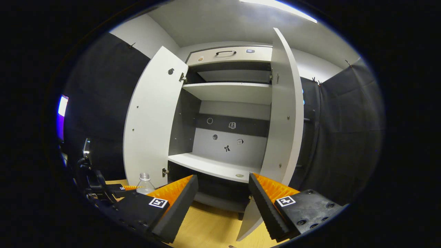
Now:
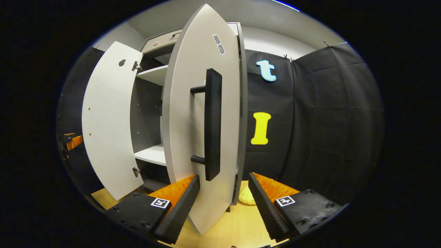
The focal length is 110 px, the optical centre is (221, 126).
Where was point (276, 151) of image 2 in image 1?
[299, 174]
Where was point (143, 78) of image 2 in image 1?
[187, 90]
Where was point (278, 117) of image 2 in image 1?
[305, 143]
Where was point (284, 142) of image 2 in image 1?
[305, 165]
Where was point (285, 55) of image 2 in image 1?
[313, 78]
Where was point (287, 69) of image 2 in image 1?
[315, 93]
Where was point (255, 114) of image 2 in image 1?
hidden
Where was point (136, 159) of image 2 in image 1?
[168, 161]
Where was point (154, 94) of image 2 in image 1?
[193, 106]
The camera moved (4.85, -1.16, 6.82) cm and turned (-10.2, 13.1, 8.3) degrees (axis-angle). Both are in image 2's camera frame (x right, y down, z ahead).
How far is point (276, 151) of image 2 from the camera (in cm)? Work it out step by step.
Match in image 1: (299, 174)
Lens distortion: too large to triangulate
Depth ≈ 97.4 cm
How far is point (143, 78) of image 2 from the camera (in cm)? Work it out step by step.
Match in image 1: (187, 90)
Lens distortion: too large to triangulate
Depth ≈ 41.0 cm
